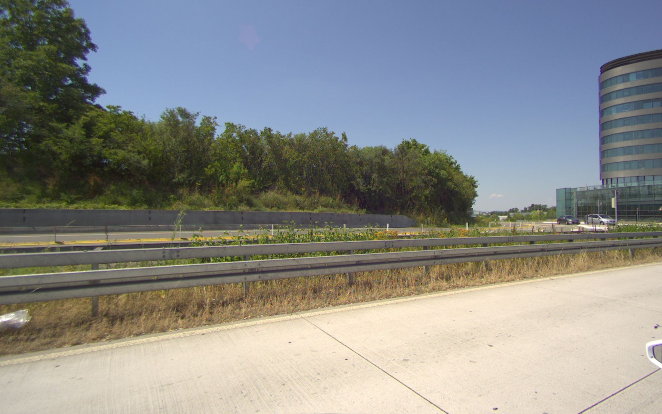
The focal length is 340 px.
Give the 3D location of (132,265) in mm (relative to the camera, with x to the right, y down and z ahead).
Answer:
(-3408, 903, 5744)

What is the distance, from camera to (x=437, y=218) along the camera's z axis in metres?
35.6

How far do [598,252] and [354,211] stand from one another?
1799 centimetres

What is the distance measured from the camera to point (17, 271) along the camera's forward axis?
15.9ft

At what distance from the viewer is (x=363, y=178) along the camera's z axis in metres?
29.0

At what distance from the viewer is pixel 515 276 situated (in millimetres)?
7768

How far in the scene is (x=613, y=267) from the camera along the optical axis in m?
9.26

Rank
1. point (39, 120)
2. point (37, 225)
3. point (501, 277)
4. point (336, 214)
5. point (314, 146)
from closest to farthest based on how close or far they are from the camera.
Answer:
1. point (501, 277)
2. point (37, 225)
3. point (39, 120)
4. point (336, 214)
5. point (314, 146)

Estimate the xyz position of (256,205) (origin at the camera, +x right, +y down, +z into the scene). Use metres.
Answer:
(-5.00, -0.27, 22.12)

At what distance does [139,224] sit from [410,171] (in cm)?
2453

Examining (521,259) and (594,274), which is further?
(521,259)

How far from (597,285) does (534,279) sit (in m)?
1.10

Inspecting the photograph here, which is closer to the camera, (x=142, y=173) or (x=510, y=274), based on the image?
(x=510, y=274)

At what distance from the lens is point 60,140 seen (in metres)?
18.2

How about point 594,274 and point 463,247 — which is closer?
point 463,247

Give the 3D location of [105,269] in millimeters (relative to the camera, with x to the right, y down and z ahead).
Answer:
(-3667, 922, 5467)

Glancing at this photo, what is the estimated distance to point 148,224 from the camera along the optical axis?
18.0 metres

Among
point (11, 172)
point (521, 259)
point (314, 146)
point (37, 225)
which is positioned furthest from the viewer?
point (314, 146)

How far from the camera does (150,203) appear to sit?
1899 centimetres

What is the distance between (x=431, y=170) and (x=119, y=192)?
30.3 meters

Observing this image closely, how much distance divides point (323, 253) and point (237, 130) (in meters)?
20.3

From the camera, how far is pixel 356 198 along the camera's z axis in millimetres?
30003

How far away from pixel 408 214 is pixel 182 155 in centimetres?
2125
